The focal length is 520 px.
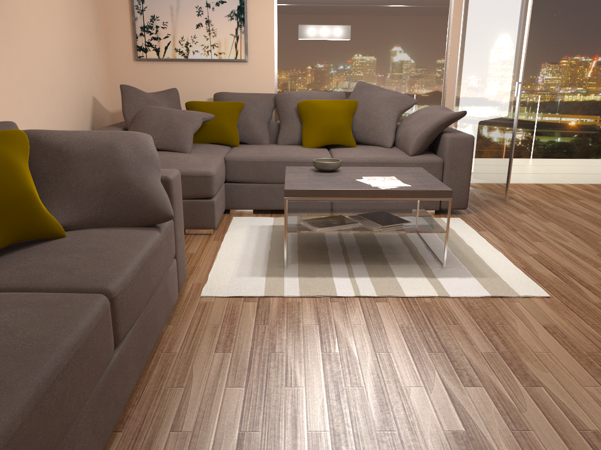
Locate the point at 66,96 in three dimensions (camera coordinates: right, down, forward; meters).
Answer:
(-2.17, -1.19, 4.82)

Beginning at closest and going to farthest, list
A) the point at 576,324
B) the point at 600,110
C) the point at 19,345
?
the point at 19,345, the point at 576,324, the point at 600,110

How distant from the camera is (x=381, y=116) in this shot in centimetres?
518

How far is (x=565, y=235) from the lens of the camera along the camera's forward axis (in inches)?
171

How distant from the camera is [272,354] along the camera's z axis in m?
2.49

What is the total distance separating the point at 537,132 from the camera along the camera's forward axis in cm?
963

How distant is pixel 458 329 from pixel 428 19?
4.25m

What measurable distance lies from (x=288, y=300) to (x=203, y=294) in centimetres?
51

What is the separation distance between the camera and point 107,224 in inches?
98.6

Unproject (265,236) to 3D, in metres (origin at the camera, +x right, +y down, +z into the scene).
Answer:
(-0.28, 0.09, 4.24)

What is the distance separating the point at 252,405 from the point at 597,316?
6.69 ft

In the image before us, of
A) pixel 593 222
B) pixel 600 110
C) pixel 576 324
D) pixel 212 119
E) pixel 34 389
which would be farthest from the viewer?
pixel 600 110

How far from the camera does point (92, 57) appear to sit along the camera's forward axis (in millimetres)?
5449

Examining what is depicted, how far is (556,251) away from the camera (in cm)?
397

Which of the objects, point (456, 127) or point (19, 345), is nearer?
point (19, 345)

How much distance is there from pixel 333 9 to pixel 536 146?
5.70 m

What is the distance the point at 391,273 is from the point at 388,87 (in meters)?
3.24

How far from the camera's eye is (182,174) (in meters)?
4.13

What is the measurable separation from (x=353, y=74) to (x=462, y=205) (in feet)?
6.89

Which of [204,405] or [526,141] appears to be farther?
[526,141]

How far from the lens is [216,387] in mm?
2232

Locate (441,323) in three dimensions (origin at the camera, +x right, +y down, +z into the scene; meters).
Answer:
(0.76, 0.53, 2.81)

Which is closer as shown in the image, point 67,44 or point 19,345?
point 19,345
